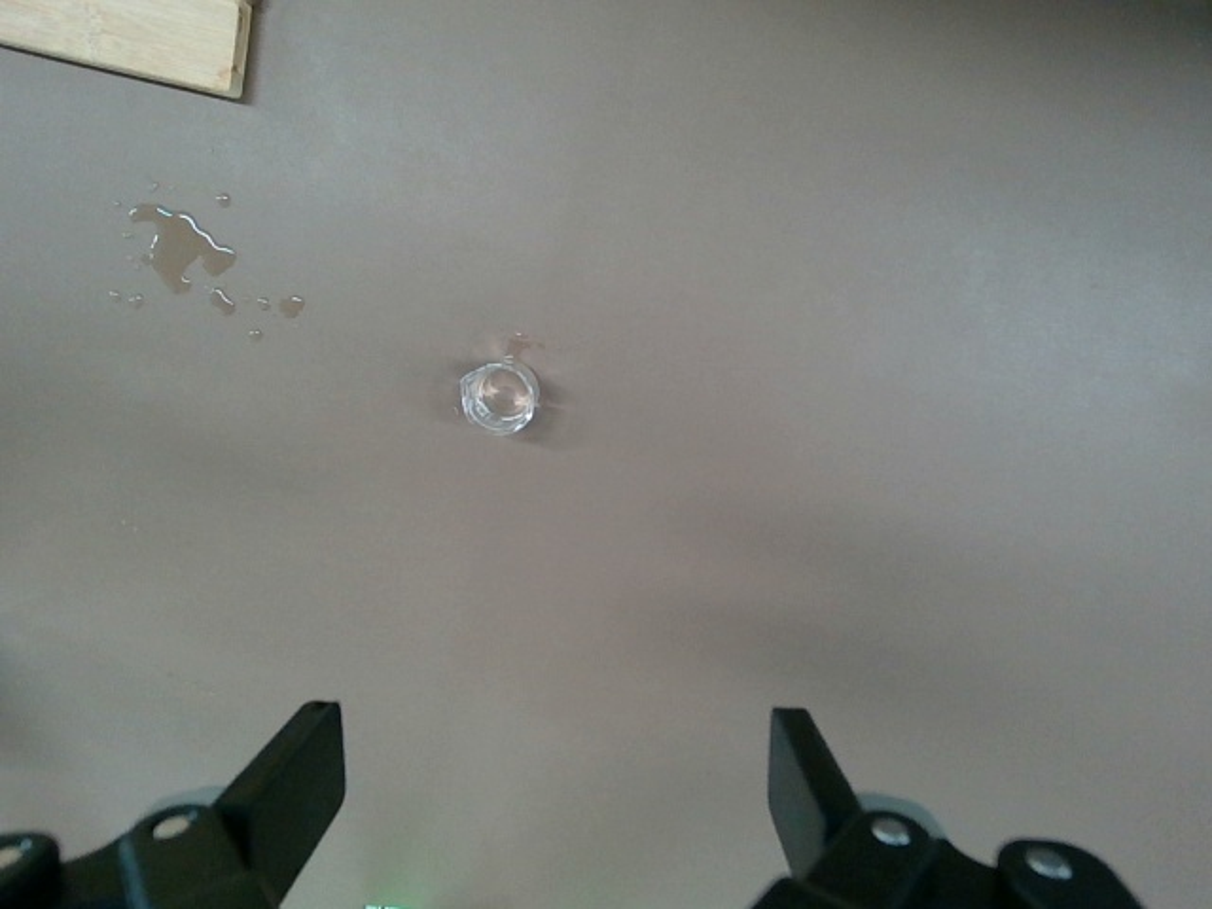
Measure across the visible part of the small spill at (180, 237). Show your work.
Real span ~ 4.6 cm
Edges: (153, 265), (196, 222)
Span in pixels = sqrt((196 - 153)**2 + (265 - 222)**2) = 61 px
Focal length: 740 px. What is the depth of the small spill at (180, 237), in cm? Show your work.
Distance = focal length * real span / span in pixels = 740 * 4.6 / 61 = 55.8 cm
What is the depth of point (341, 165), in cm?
51.7
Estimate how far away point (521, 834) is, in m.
0.636
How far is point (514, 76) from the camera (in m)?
0.504
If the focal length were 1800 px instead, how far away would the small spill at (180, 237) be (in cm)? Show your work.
Distance = focal length * real span / span in pixels = 1800 * 4.6 / 61 = 135.7 cm
